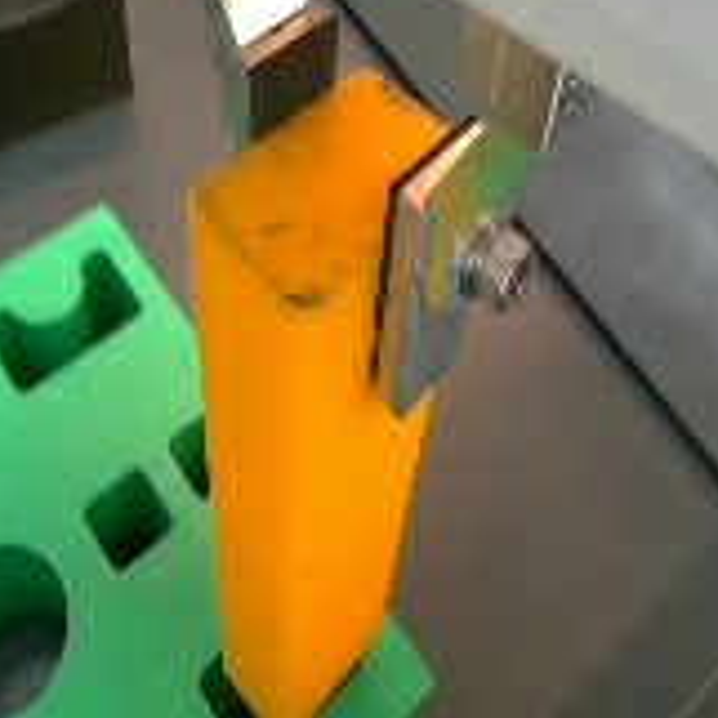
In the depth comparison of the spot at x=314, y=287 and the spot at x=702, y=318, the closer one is the spot at x=314, y=287.
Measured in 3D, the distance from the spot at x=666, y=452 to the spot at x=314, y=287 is 319 millimetres.
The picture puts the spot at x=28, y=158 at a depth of 416 millimetres.
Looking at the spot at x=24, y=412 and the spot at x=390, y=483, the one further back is the spot at x=24, y=412.
